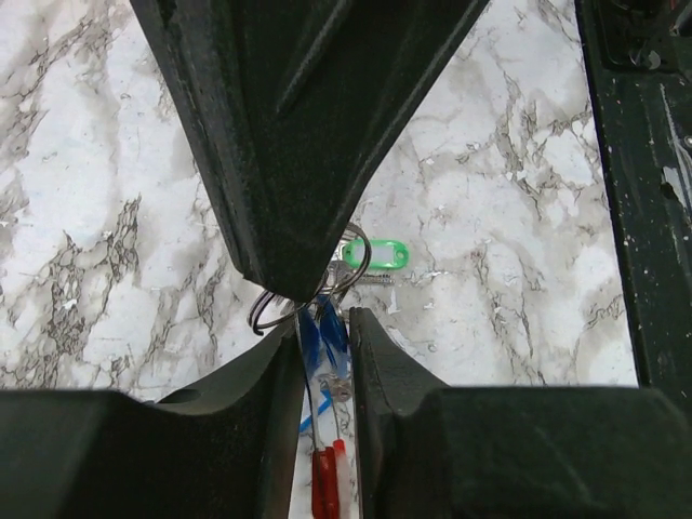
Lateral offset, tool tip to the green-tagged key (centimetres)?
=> right: 3.9 cm
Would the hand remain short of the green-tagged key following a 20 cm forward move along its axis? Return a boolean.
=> false
